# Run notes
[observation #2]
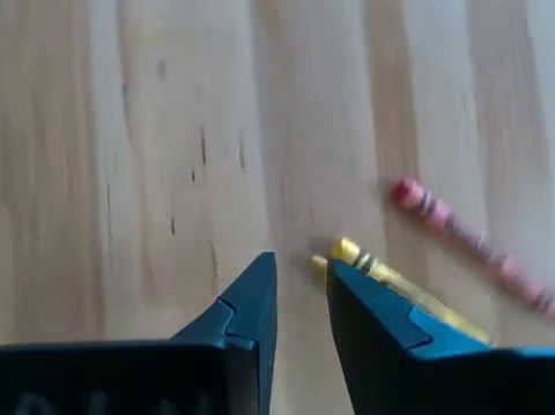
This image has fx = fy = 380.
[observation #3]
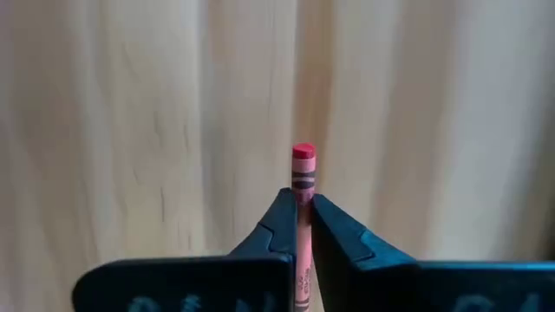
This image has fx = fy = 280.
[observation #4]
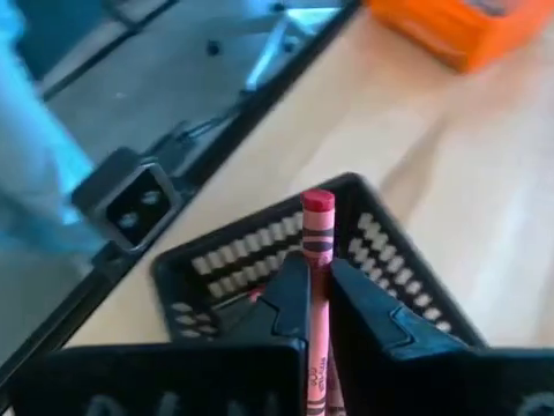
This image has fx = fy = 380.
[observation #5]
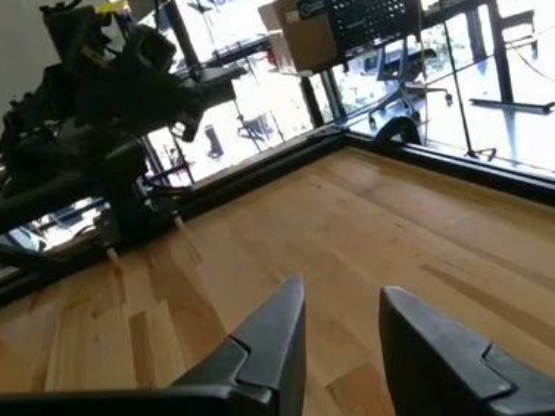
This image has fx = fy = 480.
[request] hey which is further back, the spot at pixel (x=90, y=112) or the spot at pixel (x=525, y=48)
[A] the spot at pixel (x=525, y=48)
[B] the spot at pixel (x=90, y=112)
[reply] A
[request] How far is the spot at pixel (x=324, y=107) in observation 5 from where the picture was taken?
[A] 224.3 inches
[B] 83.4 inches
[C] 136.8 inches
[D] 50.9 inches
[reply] C
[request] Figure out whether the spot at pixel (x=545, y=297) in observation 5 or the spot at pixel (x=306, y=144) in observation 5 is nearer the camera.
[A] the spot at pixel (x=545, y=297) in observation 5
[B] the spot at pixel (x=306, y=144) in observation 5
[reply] A
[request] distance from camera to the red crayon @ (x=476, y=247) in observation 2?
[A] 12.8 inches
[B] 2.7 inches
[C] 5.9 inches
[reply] C
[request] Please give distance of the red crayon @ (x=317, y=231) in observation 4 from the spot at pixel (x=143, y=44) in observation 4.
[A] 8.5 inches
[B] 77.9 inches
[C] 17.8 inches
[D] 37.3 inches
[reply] B
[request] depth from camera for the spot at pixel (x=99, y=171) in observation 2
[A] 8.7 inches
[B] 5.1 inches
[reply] B
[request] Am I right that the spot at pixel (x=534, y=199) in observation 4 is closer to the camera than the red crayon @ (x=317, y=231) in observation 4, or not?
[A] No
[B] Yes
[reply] A
